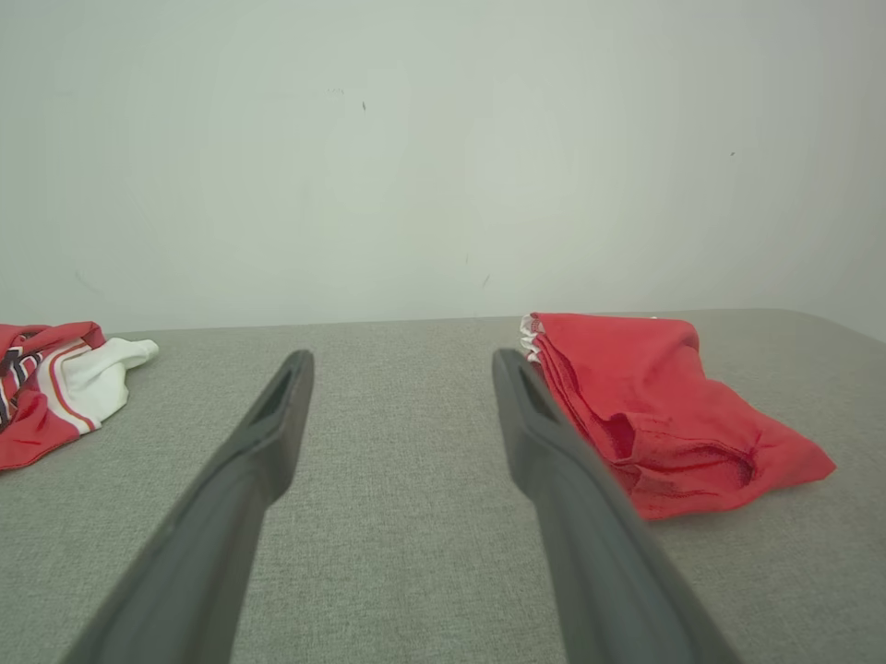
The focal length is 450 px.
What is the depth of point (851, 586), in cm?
22.8
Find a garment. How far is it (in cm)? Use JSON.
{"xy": [660, 414], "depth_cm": 26.3}
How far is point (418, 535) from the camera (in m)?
0.251
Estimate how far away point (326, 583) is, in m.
0.227
